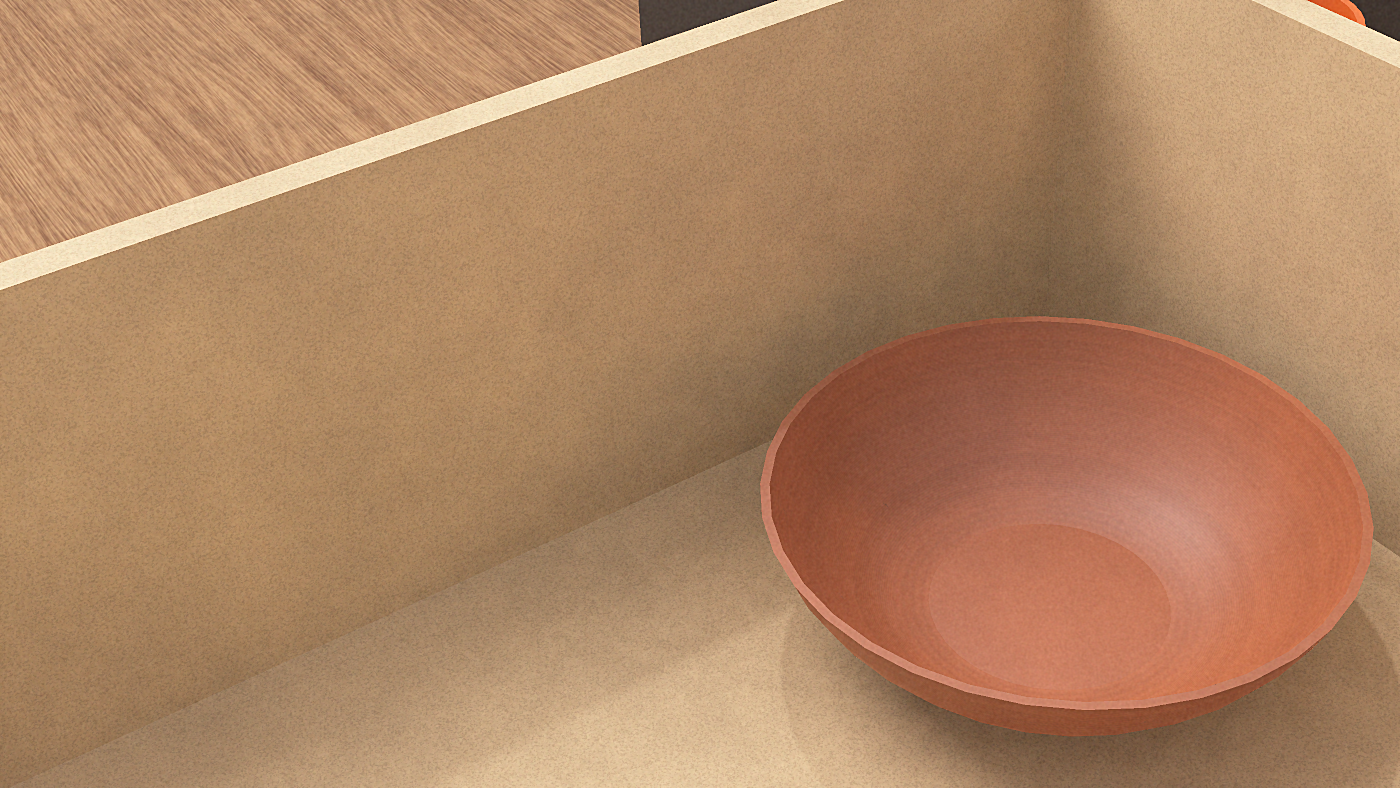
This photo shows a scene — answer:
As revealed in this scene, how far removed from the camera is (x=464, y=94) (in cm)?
256.7

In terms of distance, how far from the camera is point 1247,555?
612 millimetres

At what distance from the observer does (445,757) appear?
1.899ft

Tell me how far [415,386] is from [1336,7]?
1.348 ft

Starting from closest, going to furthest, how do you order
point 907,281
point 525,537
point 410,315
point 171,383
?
point 171,383
point 410,315
point 525,537
point 907,281

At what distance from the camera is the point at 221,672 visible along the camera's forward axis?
602 millimetres

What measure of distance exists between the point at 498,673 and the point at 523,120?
0.585 feet

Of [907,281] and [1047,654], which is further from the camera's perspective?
[907,281]

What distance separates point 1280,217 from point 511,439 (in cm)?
26.4

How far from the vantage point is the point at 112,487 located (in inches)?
21.41

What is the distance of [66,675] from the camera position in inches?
22.36

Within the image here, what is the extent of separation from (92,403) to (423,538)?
132 millimetres

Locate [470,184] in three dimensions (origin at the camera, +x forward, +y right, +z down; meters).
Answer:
(0.562, -0.069, -0.063)

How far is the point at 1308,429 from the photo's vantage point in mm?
608

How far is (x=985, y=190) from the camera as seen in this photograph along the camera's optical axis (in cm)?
69.4

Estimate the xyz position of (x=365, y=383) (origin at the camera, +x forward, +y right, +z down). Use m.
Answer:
(0.577, -0.103, -0.003)

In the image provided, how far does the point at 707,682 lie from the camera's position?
0.599 meters

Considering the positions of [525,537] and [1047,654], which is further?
[525,537]

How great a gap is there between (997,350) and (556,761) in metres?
0.213

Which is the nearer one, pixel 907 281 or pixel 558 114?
pixel 558 114

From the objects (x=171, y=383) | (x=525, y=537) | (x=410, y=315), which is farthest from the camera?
(x=525, y=537)

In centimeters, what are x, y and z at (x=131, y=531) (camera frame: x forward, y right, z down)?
(55.5, -16.8, 4.1)

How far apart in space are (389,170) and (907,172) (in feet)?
0.671
